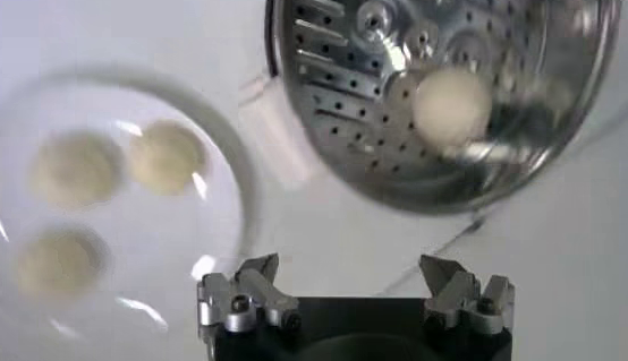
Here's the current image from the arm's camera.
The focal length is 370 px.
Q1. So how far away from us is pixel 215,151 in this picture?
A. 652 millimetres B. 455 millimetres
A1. B

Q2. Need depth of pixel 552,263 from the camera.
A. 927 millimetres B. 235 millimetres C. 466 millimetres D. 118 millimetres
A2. C

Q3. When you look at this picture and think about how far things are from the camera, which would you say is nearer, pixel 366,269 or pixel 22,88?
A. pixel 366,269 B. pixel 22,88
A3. B

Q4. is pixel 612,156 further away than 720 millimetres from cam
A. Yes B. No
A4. B

